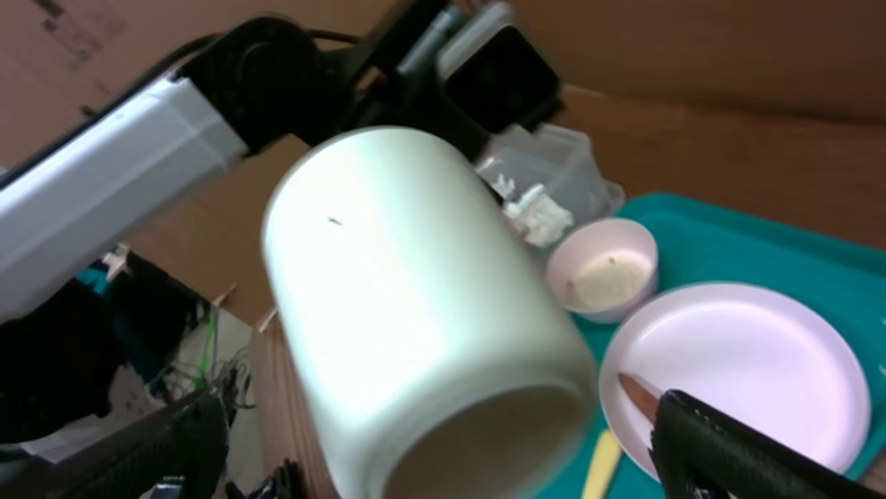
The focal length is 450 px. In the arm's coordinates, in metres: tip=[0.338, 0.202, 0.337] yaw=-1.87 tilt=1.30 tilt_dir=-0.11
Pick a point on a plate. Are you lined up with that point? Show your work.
Plate: pixel (724, 341)
Spot straight below the gripper: below the picture
Offset right in the picture ≈ 0.077 m
Offset up in the picture ≈ 0.186 m
Picture right, in the arm's axes = (cos(yaw), sin(yaw)) = (cos(-1.87), sin(-1.87)) = (-0.295, -0.956)
Picture up, in the arm's axes = (-sin(yaw), cos(yaw)) = (0.956, -0.295)
Move = offset right × picture right + offset up × picture up = 0.077 × (-0.295, -0.956) + 0.186 × (0.956, -0.295) = (0.155, -0.128) m
Target = tip + move = (0.338, 0.202) + (0.155, -0.128) = (0.493, 0.074) m
Distance to move = √(0.155² + (-0.128)²) = 0.201 m
Lined up (within 0.02 m)? 0.201 ≥ 0.02, so no
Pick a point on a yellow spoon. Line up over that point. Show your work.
Yellow spoon: pixel (607, 451)
Spot straight below the gripper: below the picture
Offset right in the picture ≈ -0.048 m
Offset up in the picture ≈ 0.119 m
Picture right, in the arm's axes = (cos(yaw), sin(yaw)) = (cos(-1.87), sin(-1.87)) = (-0.295, -0.956)
Picture up, in the arm's axes = (-sin(yaw), cos(yaw)) = (0.956, -0.295)
Move = offset right × picture right + offset up × picture up = -0.048 × (-0.295, -0.956) + 0.119 × (0.956, -0.295) = (0.128, 0.011) m
Target = tip + move = (0.338, 0.202) + (0.128, 0.011) = (0.466, 0.213) m
Distance to move = √(0.128² + 0.011²) = 0.128 m
Lined up already (within 0.02 m)? 0.128 ≥ 0.02, so no
